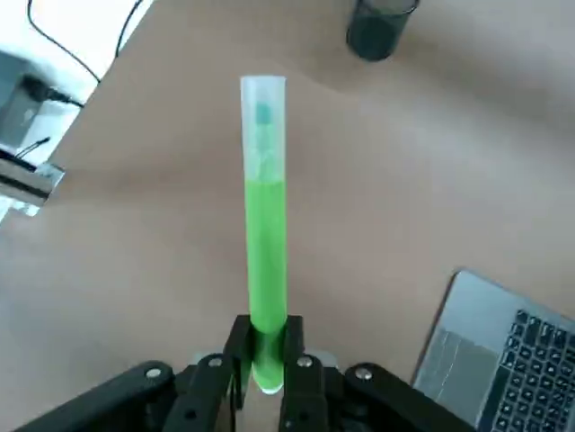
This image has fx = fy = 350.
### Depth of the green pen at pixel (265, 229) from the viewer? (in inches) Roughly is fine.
5

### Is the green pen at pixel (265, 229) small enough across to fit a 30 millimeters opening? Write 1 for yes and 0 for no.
1

